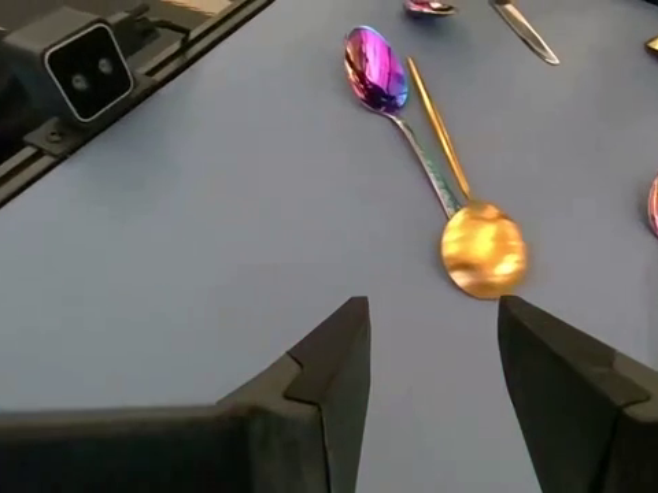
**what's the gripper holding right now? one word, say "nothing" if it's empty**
nothing

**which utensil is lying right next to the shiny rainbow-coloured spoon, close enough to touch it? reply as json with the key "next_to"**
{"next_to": "gold spoon"}

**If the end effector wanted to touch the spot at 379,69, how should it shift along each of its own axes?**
1 inch left, 2 inches up, 9 inches forward

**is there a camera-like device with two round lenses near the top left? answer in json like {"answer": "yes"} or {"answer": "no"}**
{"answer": "yes"}

